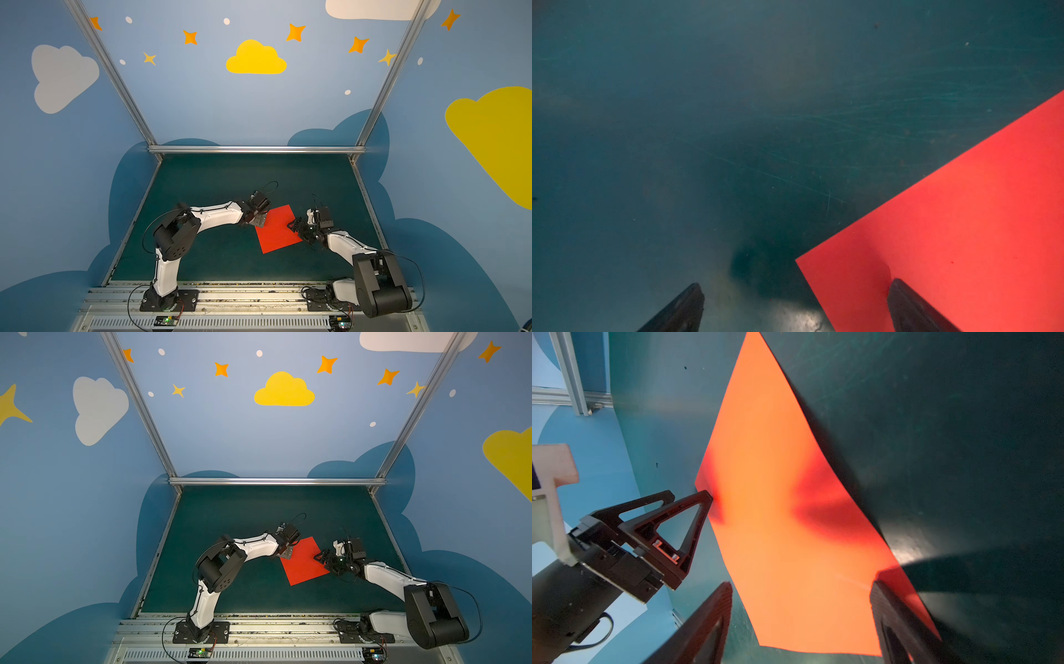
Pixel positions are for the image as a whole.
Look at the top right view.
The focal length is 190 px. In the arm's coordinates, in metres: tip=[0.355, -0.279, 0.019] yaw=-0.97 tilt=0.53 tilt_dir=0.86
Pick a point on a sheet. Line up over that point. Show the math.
Sheet: at (963, 215)
Spot straight below the gripper: (795, 274)
Offset right in the picture ≈ 0.085 m
Offset up in the picture ≈ 0.032 m
Picture right, in the arm's axes = (cos(yaw), sin(yaw)) = (cos(-0.97), sin(-0.97)) = (0.565, -0.825)
Picture up, in the arm's axes = (-sin(yaw), cos(yaw)) = (0.825, 0.565)
Move = offset right × picture right + offset up × picture up = 0.085 × (0.565, -0.825) + 0.032 × (0.825, 0.565) = (0.074, -0.052) m
Target = tip + move = (0.355, -0.279) + (0.074, -0.052) = (0.429, -0.331) m
Distance to move = √(0.074² + (-0.052)²) = 0.090 m
Lined up already (within 0.02 m)? 0.090 ≥ 0.02, so no
